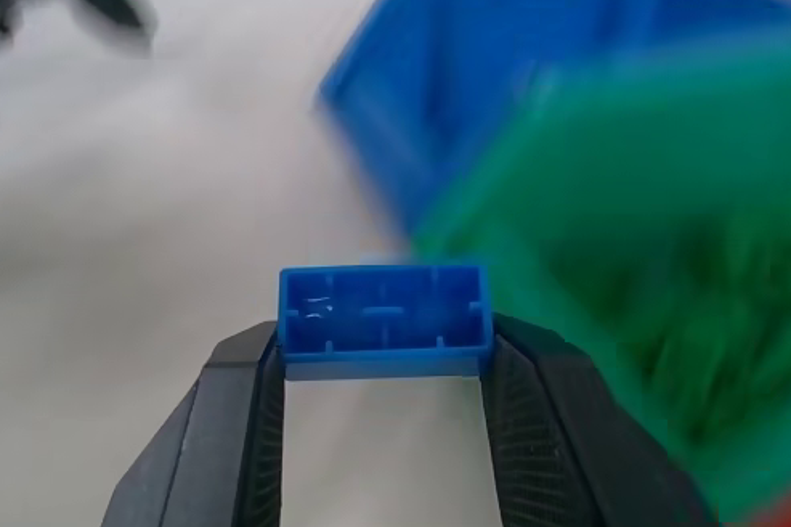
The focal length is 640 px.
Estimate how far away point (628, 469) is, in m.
0.06
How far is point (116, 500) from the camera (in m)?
0.06
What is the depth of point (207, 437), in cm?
6.7
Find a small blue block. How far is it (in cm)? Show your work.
Pixel: (385, 322)
Endpoints: (277, 324), (491, 319)
Size in the image = sqrt((491 - 277)**2 + (324 - 319)**2) = 214 px
Physical size ~ 3.2 cm
Depth = focal length * physical size / size in the image = 640 * 3.2 / 214 = 9.6 cm
